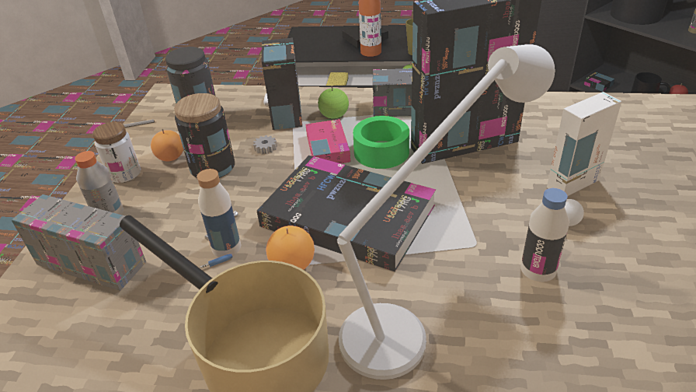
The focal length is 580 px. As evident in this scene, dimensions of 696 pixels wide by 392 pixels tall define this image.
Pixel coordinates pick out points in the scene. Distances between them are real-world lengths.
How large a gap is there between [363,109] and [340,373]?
64.4 centimetres

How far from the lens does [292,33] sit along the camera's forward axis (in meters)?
2.273

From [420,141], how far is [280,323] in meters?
0.433

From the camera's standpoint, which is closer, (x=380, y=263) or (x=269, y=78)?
(x=380, y=263)

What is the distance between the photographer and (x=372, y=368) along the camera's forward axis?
0.718m

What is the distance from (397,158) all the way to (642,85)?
4.568 feet

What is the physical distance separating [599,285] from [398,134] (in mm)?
450

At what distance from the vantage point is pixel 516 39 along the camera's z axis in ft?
3.140

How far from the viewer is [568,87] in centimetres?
220.5

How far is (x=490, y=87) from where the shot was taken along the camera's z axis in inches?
39.47

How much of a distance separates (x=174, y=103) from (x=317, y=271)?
629 mm

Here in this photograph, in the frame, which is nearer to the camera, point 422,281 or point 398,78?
point 422,281

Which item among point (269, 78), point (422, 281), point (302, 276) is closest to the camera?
point (302, 276)

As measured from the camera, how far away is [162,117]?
1.245 meters

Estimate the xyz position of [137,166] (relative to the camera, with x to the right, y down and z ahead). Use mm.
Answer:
(-393, -54, 1075)

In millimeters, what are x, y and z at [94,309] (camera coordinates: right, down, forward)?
(-370, 165, 840)

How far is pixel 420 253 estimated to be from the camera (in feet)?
2.921

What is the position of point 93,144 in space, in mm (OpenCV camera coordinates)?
(-1134, -230, 2563)

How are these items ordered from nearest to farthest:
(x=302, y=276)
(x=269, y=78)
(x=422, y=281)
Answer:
(x=302, y=276) < (x=422, y=281) < (x=269, y=78)

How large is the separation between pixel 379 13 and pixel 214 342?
1.504m

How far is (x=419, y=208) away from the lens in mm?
918

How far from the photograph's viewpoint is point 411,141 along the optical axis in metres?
1.093

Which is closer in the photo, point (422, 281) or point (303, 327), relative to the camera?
point (303, 327)
